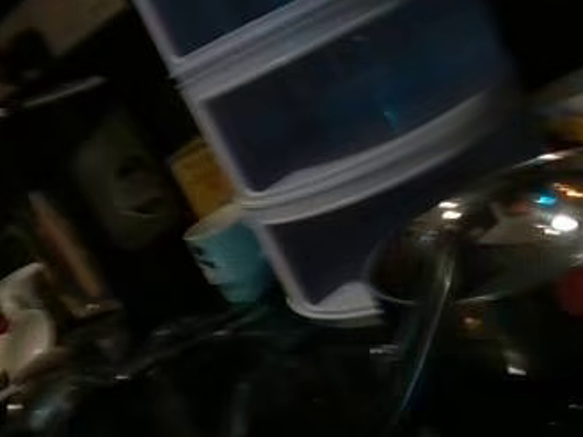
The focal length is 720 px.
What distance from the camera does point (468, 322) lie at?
13.43 inches

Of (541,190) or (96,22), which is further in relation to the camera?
(96,22)

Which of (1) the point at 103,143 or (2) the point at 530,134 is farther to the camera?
(1) the point at 103,143

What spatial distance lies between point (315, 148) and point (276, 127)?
0.033 metres

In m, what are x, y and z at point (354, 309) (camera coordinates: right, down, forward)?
(0.046, 0.067, 0.529)

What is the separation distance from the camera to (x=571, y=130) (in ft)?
1.718

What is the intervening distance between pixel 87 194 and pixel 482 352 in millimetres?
462

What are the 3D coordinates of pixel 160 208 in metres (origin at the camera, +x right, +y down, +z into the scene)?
(-0.133, -0.010, 0.729)

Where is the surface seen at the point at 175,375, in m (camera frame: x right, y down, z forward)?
(-0.103, 0.137, 0.621)

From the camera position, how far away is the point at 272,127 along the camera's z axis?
1.764 ft

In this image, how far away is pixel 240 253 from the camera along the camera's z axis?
691 mm

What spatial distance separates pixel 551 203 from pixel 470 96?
10.5 cm

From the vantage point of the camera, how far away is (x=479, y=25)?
562 millimetres

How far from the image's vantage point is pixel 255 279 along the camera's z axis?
69.8 centimetres

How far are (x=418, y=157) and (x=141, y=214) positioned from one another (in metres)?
0.338

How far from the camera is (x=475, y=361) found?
14.12 inches

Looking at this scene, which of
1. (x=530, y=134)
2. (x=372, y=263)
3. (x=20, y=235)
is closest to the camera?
(x=372, y=263)

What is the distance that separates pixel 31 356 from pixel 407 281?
48.4 centimetres

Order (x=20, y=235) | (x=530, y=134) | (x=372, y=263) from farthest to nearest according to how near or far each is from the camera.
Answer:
(x=20, y=235) → (x=530, y=134) → (x=372, y=263)

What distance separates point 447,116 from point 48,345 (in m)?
0.485

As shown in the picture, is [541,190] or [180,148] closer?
[541,190]

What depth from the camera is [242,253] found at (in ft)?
2.268

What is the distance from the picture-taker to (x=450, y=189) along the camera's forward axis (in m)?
0.502
